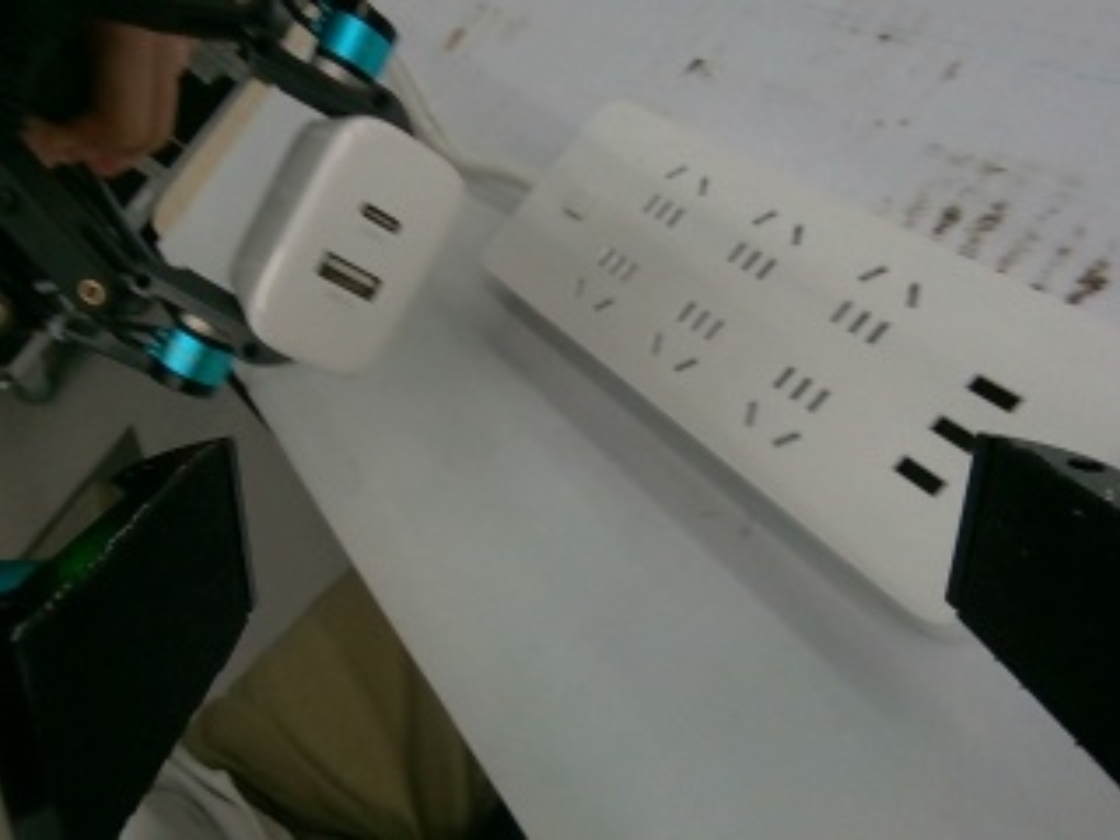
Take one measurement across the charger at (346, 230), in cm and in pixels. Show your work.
True size ≈ 4.6 cm
Edges: (285, 355), (397, 129)
Size in the image = √((397 − 285)² + (355 − 129)²) = 252 px
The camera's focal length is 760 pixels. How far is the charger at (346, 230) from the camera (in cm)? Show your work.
Distance = focal length × true size ÷ size in the image = 760 × 4.6 ÷ 252 = 13.9 cm
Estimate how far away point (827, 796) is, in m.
0.20
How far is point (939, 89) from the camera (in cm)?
26.5
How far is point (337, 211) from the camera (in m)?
0.14
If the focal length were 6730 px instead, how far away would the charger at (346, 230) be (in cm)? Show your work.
Distance = focal length × true size ÷ size in the image = 6730 × 4.6 ÷ 252 = 122.8 cm
